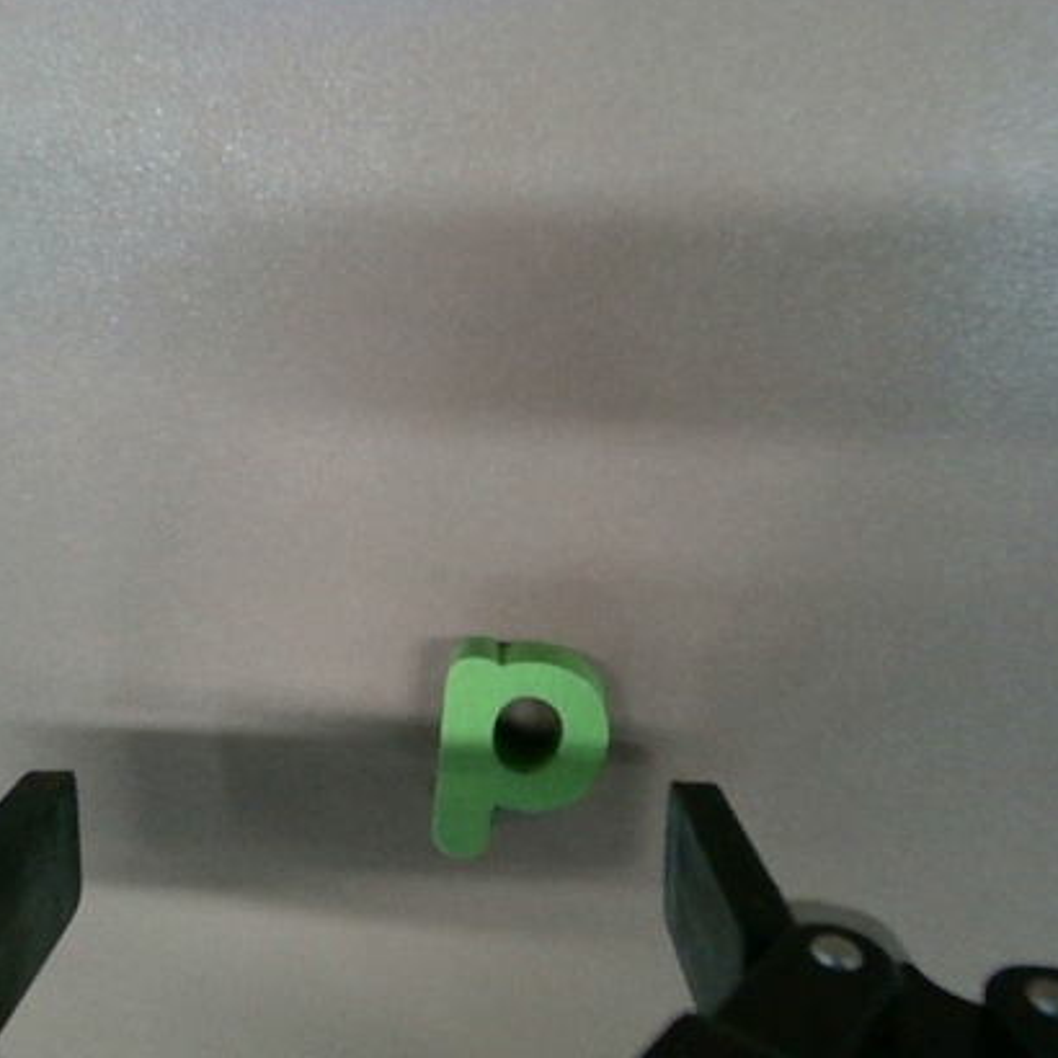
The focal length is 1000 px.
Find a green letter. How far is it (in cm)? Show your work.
Location: (489, 775)
Edge pixels: (442, 745), (601, 759)
Apparent size = sqrt((601 - 442)^2 + (759 - 745)^2) = 160 px
Physical size ≈ 2.3 cm
Depth = focal length * physical size / apparent size = 1000 * 2.3 / 160 = 14.4 cm
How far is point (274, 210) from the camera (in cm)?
13.7
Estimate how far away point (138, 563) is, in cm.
14.8
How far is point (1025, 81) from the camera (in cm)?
12.9
